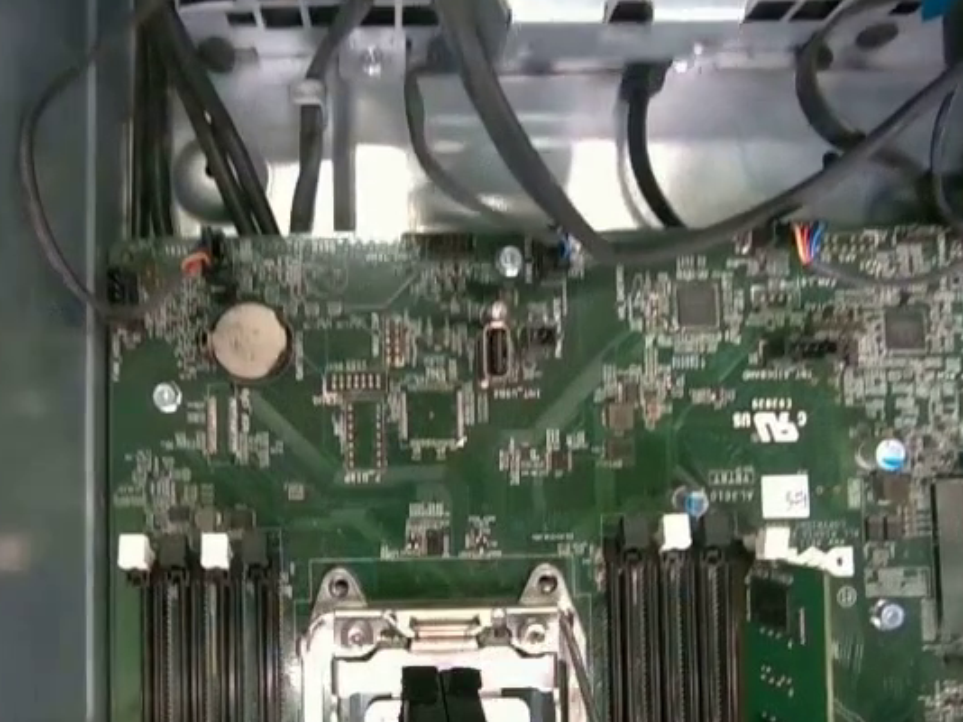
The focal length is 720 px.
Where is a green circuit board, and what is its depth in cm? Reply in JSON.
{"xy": [464, 421], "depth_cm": 19.6}
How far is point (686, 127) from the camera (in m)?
0.21
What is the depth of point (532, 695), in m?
0.19
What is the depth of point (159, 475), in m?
0.20
